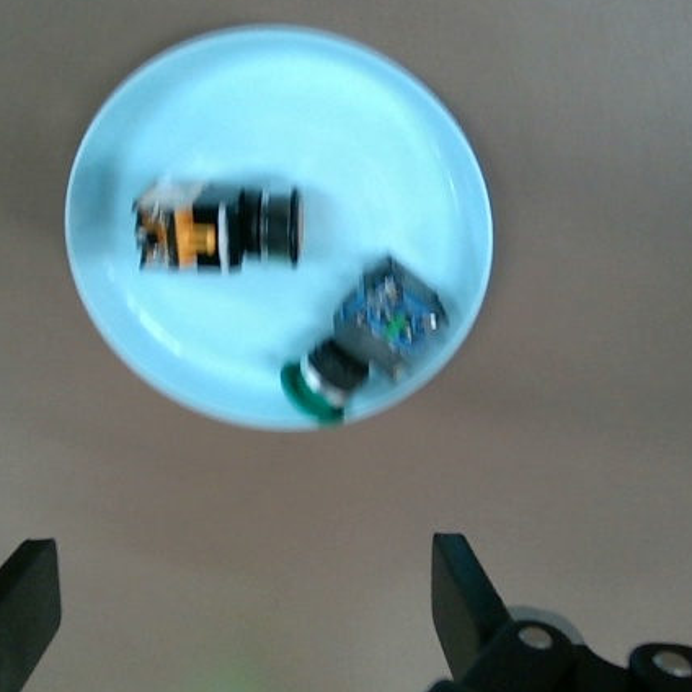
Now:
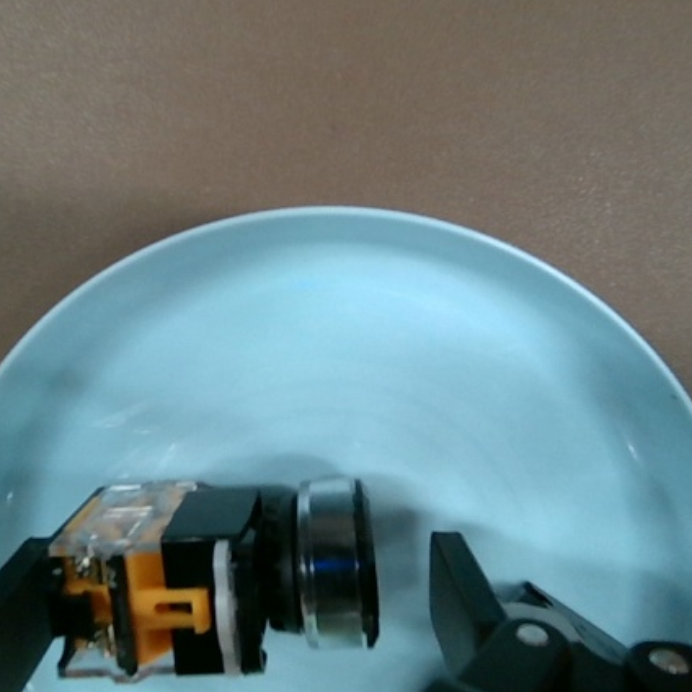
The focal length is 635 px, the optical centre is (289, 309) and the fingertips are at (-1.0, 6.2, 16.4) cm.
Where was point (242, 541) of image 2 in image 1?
[232, 211]
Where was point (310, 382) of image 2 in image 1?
[276, 132]
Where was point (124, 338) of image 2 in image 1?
[170, 97]
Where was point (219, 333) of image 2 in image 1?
[225, 98]
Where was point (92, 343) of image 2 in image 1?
[152, 99]
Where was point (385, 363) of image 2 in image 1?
[320, 123]
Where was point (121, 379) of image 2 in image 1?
[168, 122]
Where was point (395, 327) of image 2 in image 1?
[327, 102]
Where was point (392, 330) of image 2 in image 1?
[325, 104]
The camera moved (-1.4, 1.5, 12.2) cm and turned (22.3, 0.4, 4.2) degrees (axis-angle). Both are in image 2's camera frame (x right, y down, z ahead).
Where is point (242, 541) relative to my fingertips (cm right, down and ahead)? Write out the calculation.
Match in image 1: (232, 211)
Lens distortion: small
Corrected for the turn = (232, 211) rotated by (-22.3, -0.4, -4.2) degrees = (229, 466)
Shift in y = 466 - 541 = -75 px
Pixels from centre = 466 - 309 = 157 px
Depth = (focal length * move down - pixels from centre * move ahead) / shift = (635 * 1.5 - 157 * 12.2) / (-75) = (952.5 - 1915.4) / (-75) = -962.9 / (-75) = 12.8 cm
Right of the camera = (x - centre x) * depth / focal length = (242 - 289) * 12.8 / 635 = -0.9 cm
Down from the camera = (y - centre y) * depth / focal length = (541 - 309) * 12.8 / 635 = 4.7 cm
Offset = (right, down, depth) - fingertips = (-0.9, 4.7, 12.8) - (-1.0, 6.2, 16.4) = (0.1, -1.5, -3.6) cm
Would the fingertips close on that exact spot? maybe
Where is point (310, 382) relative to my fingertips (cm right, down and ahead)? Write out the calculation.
Match in image 1: (276, 132)
Lens distortion: small
Corrected for the turn = (276, 132) rotated by (-22.3, -0.4, -4.2) degrees = (268, 385)
Shift in x = 268 - 310 = -42 px
Pixels from centre = 268 - 289 = -21 px
Depth = (focal length * move right - pixels from centre * move ahead) / shift = (635 * (-1.4) - (-21) * 12.2) / (-42) = (-889 - (-256.2)) / (-42) = -632.8 / (-42) = 15.1 cm
Right of the camera = (x - centre x) * depth / focal length = (310 - 289) * 15.1 / 635 = 0.5 cm
Down from the camera = (y - centre y) * depth / focal length = (382 - 309) * 15.1 / 635 = 1.7 cm
Offset = (right, down, depth) - fingertips = (0.5, 1.7, 15.1) - (-1.0, 6.2, 16.4) = (1.5, -4.5, -1.3) cm
Would the fingertips close on that exact spot? no
